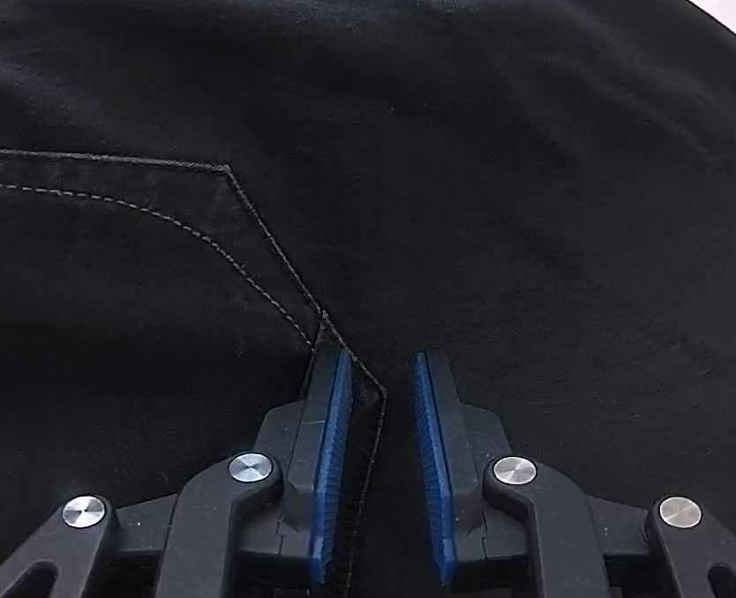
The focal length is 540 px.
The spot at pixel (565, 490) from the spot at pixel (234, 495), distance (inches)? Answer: roughly 2.0 in
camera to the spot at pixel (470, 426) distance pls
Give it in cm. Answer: roughly 9.8 cm
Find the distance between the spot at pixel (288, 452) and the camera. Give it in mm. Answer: roughly 92 mm
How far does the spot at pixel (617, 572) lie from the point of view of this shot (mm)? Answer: roughly 69 mm
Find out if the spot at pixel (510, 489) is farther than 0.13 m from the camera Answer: no
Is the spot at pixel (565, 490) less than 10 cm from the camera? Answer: yes
